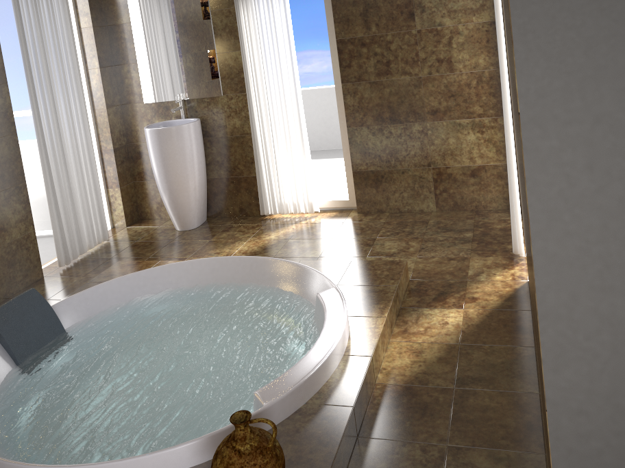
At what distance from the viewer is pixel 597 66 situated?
599mm

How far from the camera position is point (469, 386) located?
265 centimetres

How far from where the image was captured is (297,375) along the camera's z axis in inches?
99.2

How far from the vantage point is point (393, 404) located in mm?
2625

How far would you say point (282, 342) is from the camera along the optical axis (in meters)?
3.04

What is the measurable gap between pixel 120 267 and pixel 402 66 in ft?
8.08

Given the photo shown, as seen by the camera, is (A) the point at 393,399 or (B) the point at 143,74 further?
(B) the point at 143,74

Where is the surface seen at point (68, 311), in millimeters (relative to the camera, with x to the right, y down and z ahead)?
(-1360, 415, 3521)

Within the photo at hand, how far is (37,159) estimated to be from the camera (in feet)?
17.4

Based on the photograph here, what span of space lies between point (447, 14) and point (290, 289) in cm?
227

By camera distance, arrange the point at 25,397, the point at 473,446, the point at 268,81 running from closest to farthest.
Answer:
the point at 473,446 → the point at 25,397 → the point at 268,81

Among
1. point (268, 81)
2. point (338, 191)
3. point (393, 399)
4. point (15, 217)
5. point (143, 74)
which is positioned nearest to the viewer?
point (393, 399)

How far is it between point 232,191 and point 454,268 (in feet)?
7.27

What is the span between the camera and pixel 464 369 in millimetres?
2772

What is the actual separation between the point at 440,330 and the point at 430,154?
182cm

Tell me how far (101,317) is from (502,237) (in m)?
2.54

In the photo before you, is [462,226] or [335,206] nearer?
[462,226]

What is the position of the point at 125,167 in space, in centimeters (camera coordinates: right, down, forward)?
(-168, -58, 535)

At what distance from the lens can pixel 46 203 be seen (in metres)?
5.44

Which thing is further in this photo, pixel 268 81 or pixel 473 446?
pixel 268 81

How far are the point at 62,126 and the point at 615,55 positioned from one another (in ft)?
14.9

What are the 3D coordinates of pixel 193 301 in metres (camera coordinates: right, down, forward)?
(-0.68, 0.37, 3.58)

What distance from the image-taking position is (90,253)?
488cm
